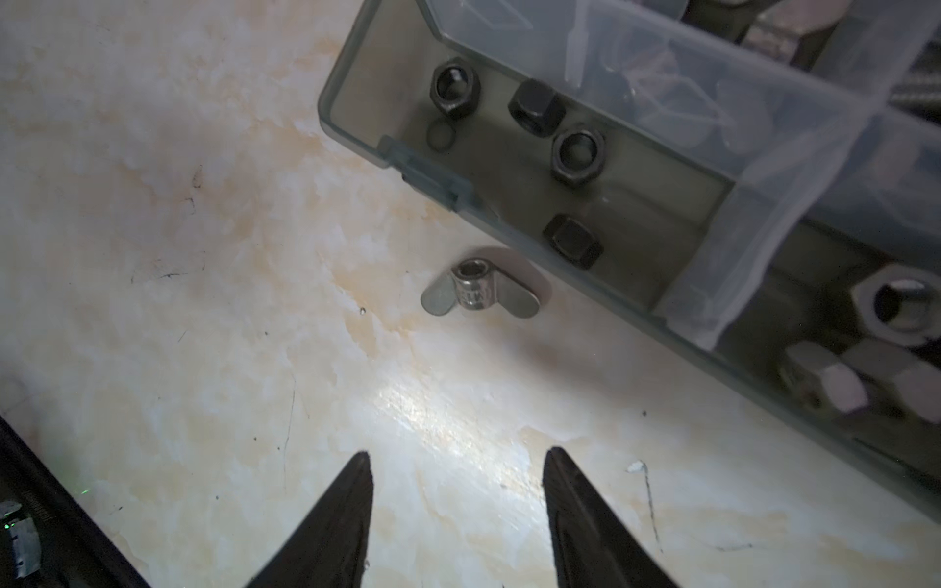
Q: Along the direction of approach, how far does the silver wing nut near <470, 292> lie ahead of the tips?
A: Moving straight along its axis, the tool tip reaches the level of the silver wing nut near <470, 292> after 2.4 inches.
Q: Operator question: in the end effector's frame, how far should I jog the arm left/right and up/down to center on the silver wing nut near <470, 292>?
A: The alignment correction needed for the silver wing nut near <470, 292> in gripper coordinates is 0.1 inches to the right and 0.9 inches up.
